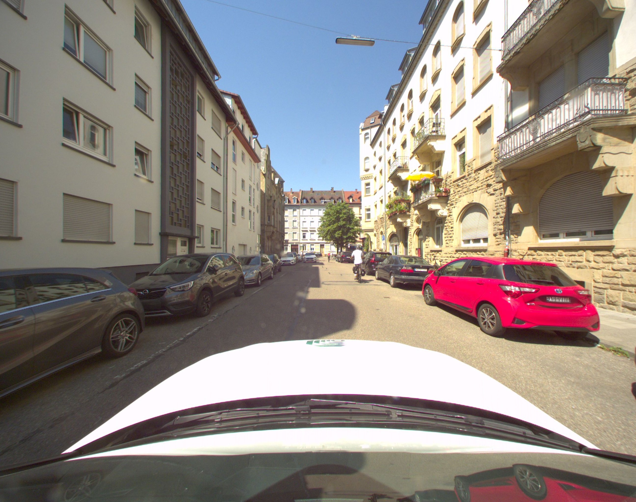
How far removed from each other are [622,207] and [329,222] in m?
39.2

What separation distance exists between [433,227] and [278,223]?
33.3 m

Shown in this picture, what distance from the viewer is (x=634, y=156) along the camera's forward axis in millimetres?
5569

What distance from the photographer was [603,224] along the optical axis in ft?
20.9

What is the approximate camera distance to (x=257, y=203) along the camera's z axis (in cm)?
2931

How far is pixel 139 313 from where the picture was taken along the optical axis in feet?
13.2

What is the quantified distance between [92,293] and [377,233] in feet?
93.7

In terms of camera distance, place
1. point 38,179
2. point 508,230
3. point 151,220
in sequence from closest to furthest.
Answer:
point 38,179
point 508,230
point 151,220

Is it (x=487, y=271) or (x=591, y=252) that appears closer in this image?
(x=487, y=271)

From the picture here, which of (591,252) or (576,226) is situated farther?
(576,226)

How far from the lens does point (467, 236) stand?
12.2 m

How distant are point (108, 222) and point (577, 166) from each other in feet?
49.9

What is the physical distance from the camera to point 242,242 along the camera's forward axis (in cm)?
2356

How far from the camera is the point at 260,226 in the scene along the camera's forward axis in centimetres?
3077

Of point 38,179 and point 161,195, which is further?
point 161,195

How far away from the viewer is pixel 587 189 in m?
6.77

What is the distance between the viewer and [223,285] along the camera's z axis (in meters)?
6.85

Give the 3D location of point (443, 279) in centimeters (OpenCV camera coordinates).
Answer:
(318, 78, 627)

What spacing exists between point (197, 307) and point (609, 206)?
10658mm

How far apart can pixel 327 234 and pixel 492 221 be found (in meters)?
34.5

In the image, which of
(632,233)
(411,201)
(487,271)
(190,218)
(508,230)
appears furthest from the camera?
(411,201)

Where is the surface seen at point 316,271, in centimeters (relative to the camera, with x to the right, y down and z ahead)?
(-49, 166, 1834)

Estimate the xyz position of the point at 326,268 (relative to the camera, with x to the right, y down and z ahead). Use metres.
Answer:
(0.34, 1.70, 21.78)
